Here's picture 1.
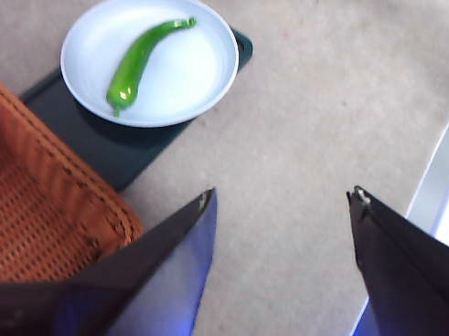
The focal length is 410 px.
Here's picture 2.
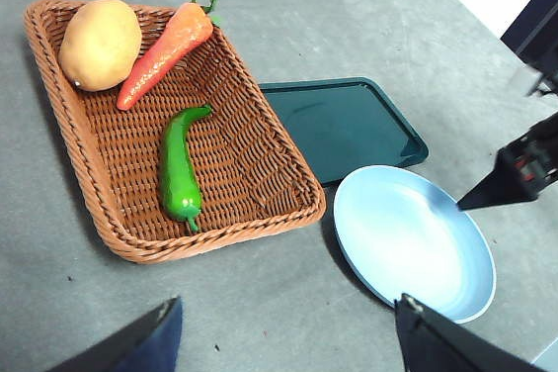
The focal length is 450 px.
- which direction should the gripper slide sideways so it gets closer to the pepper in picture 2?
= left
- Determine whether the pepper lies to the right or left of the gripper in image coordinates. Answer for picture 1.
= left
